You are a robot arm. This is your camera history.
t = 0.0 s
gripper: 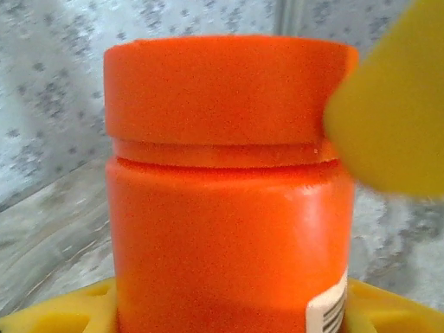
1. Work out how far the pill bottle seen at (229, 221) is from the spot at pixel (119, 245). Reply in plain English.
That's roughly 0.024 metres.
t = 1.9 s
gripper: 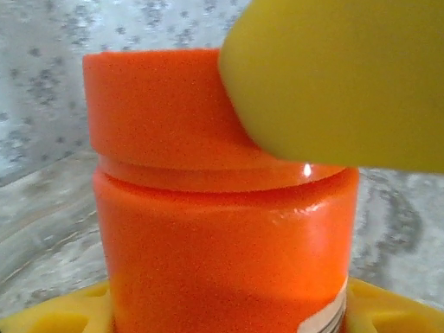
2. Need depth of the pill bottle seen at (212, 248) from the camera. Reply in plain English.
The camera is 0.049 metres from the pill bottle seen at (212, 248).
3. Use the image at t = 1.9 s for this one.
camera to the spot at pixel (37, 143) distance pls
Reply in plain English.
Around 0.458 metres.
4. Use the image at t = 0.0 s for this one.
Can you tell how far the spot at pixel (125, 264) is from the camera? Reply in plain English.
About 0.060 metres from the camera.
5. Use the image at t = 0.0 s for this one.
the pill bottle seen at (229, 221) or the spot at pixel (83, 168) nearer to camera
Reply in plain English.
The nearer one is the pill bottle seen at (229, 221).
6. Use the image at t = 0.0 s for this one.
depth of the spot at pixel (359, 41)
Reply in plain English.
It's roughly 0.633 metres from the lens.
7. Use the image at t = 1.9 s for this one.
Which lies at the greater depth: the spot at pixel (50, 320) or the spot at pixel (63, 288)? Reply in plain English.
The more distant is the spot at pixel (63, 288).
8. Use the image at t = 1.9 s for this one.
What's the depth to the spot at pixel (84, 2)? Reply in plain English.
About 0.409 metres from the camera.
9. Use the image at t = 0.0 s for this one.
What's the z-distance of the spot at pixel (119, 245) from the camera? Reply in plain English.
0.061 metres or so.
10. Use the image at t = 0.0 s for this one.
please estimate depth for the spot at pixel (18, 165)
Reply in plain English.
Around 0.437 metres.
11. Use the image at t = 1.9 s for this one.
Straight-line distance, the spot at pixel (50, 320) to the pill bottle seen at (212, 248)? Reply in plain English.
Straight line: 0.041 metres.
